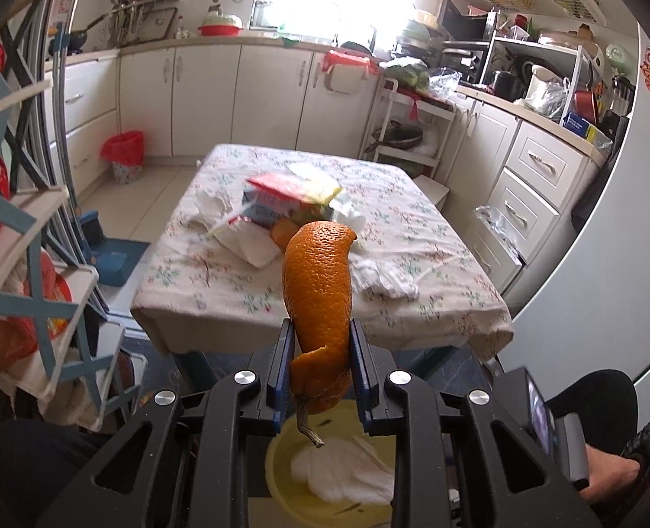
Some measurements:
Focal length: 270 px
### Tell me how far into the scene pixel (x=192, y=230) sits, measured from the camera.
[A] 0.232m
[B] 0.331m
B

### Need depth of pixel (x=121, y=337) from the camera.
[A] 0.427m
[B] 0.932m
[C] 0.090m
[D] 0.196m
A

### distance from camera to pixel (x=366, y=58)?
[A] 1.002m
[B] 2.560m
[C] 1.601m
A

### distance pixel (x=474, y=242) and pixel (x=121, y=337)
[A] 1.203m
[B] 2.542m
A

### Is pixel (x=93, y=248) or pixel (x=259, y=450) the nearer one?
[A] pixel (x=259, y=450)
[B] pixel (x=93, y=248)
A

